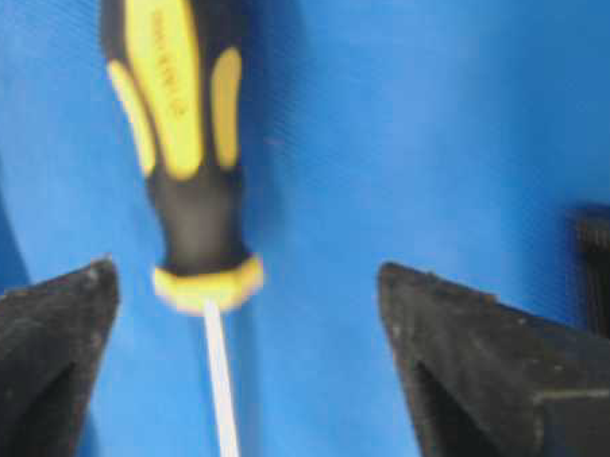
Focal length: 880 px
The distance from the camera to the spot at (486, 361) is 10.7 cm.
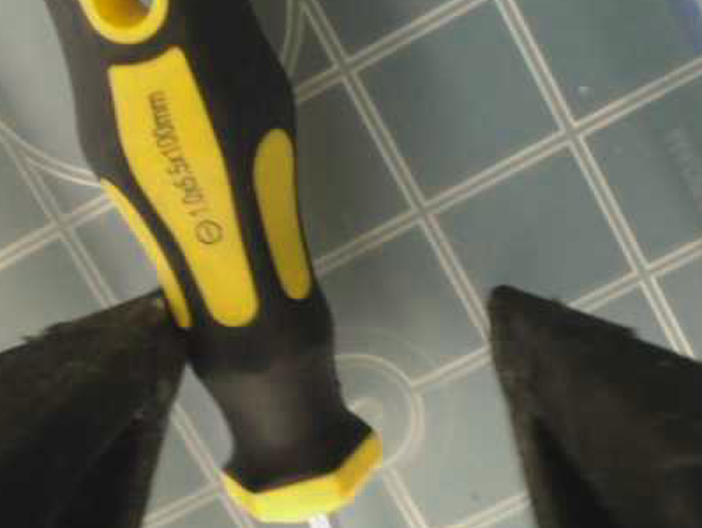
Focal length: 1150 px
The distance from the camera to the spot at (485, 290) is 16.9 cm.
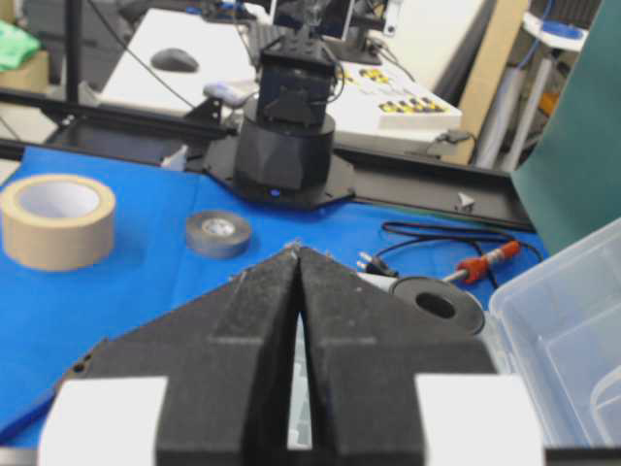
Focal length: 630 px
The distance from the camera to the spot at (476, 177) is 85.3 cm.
